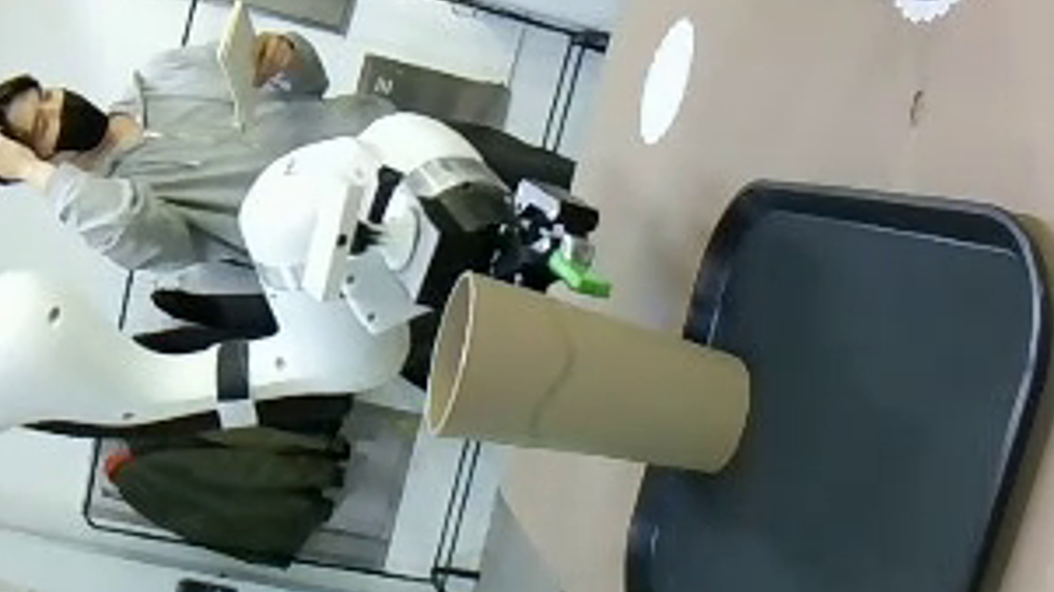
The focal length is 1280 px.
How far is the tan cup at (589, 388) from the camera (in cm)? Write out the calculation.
Actual span ≈ 7.1 cm
Edges: (581, 451), (600, 312)
Span in the image = √((600 - 581)² + (451 - 312)²) = 140 px
Distance = focal length × actual span / span in the image = 1280 × 7.1 / 140 = 64.9 cm
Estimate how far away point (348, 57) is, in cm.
420.4
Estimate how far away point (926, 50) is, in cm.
54.6
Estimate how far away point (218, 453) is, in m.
4.172
